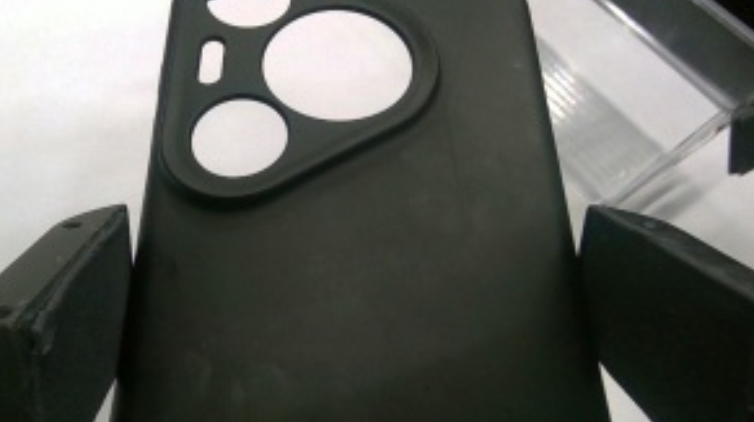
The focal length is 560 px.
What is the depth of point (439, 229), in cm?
8.6
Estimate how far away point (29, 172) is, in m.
0.191
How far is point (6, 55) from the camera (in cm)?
21.7
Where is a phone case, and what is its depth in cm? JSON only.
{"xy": [361, 394], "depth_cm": 7.7}
